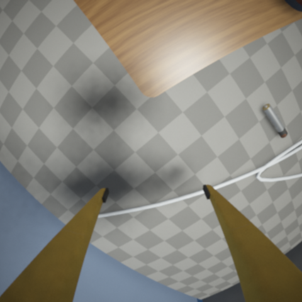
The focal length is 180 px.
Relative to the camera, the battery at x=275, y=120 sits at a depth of 15 cm.
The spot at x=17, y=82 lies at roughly 15 cm from the camera.
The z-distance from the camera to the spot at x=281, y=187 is 20 cm.
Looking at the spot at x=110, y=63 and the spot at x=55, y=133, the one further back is the spot at x=55, y=133.
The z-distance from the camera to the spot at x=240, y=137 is 17 cm.
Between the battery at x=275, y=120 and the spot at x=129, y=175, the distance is 17 cm.
